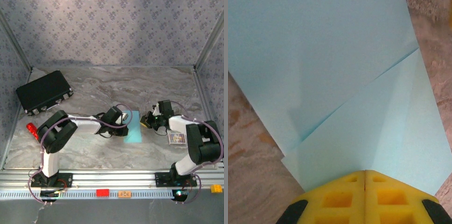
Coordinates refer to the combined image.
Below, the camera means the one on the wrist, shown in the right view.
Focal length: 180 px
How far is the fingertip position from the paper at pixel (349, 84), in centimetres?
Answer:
4.9
